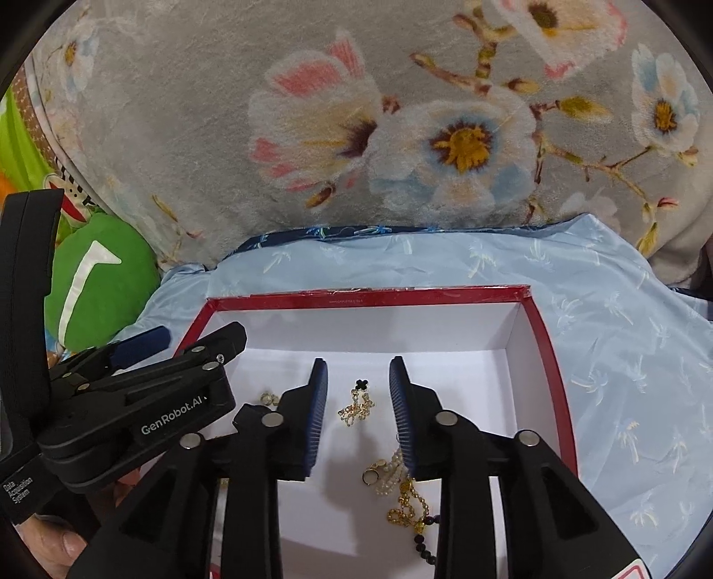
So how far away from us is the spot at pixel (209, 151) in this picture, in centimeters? The depth is 29.4cm.
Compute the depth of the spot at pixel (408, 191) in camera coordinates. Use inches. About 13.2in from the camera.
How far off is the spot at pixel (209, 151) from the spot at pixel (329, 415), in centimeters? I'd say 36.1cm.
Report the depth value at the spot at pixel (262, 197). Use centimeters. It's roughly 36.7cm from the lens.
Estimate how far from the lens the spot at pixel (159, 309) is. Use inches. Roughly 17.1in.
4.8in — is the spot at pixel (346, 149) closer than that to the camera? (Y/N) N
